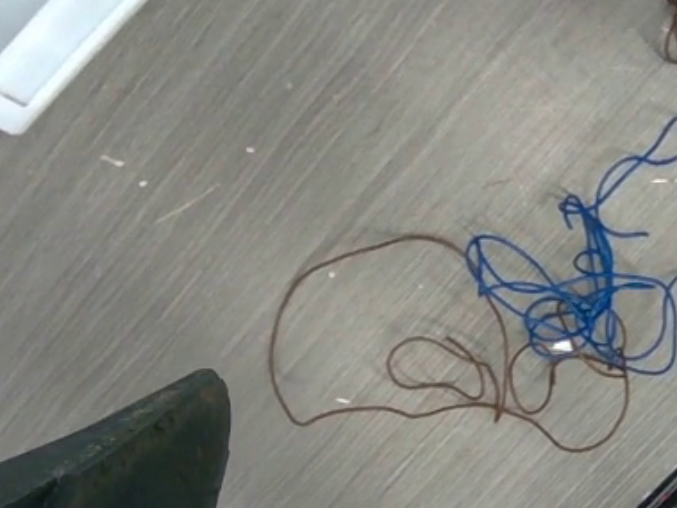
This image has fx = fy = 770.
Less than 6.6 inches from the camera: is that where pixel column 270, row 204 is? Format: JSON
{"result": false}
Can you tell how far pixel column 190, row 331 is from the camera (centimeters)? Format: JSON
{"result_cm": 41.8}
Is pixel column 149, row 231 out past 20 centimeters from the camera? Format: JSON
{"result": true}
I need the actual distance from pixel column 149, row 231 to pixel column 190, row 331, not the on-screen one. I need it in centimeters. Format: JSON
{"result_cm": 5.5}
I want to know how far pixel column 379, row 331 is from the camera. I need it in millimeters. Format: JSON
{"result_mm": 407}
